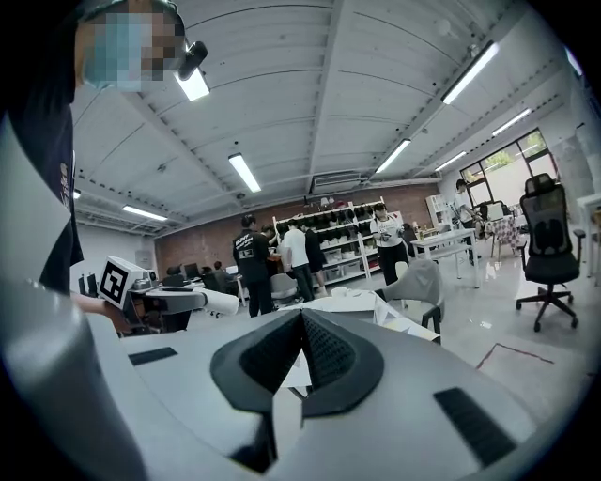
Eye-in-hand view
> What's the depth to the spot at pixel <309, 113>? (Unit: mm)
1667
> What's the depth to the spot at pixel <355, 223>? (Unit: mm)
3495
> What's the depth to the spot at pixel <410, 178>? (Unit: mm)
4095
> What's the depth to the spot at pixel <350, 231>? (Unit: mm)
3479
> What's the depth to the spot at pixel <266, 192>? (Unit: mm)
3909
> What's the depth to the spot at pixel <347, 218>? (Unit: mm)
3565
